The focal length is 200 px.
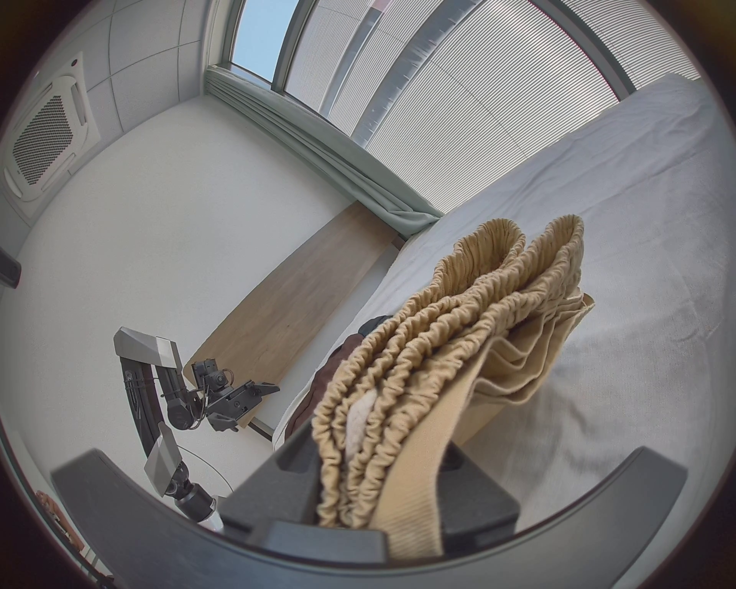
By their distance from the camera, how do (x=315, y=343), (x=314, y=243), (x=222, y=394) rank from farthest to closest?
1. (x=314, y=243)
2. (x=315, y=343)
3. (x=222, y=394)

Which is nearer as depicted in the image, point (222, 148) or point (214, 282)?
point (214, 282)

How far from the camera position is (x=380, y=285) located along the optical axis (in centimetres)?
106.0

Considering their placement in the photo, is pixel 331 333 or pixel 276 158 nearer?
pixel 331 333

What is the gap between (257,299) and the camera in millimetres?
899

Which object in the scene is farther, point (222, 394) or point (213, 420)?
point (222, 394)

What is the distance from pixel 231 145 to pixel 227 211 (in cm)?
64.3

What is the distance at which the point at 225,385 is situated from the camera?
295 millimetres

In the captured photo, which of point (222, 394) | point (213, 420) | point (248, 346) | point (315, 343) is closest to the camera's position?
point (213, 420)

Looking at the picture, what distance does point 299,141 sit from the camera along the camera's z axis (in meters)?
1.11

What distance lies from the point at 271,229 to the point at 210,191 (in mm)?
498

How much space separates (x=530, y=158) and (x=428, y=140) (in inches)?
21.11

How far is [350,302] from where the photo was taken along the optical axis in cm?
111.7

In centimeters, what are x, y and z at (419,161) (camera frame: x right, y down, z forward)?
(30.6, -77.4, 100.1)

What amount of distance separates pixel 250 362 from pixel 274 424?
12.66 inches

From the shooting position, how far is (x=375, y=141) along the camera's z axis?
1029 mm

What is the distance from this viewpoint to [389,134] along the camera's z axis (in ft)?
3.15

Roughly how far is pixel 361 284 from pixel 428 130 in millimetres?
953

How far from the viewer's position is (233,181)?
101.7cm

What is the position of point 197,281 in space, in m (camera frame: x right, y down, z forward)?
(-0.853, -0.069, 0.809)

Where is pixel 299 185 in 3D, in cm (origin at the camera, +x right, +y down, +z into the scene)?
(-46.3, -74.9, 121.1)

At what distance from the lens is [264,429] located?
0.74m

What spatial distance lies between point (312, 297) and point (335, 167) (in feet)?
2.82
